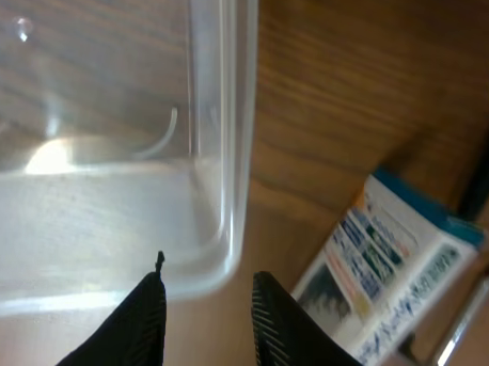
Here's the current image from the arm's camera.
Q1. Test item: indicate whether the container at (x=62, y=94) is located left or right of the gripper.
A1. Left, as far as I can tell.

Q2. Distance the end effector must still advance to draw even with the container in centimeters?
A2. Still 12.0 cm.

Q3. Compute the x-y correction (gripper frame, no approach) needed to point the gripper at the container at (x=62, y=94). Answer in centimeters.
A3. The gripper should go 8.1 cm left and 3.1 cm up.

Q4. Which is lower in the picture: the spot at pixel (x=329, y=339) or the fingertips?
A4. The spot at pixel (x=329, y=339) is lower in the picture.

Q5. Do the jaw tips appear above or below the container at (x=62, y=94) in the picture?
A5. The jaw tips appear below the container at (x=62, y=94) in the picture.

